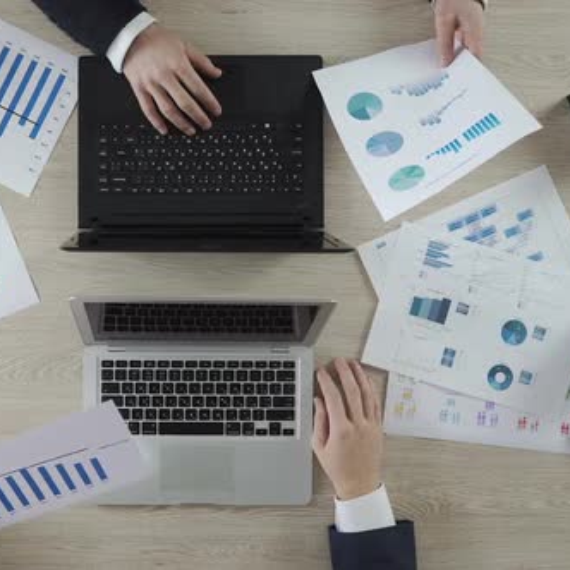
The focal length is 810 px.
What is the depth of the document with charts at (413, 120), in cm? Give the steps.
Edges: (350, 163), (499, 79)
Real span ≈ 25.2 cm
Apparent span = √((499 - 350)² + (163 - 79)²) = 171 px
Depth = focal length × real span / apparent span = 810 × 25.2 / 171 = 119.4 cm
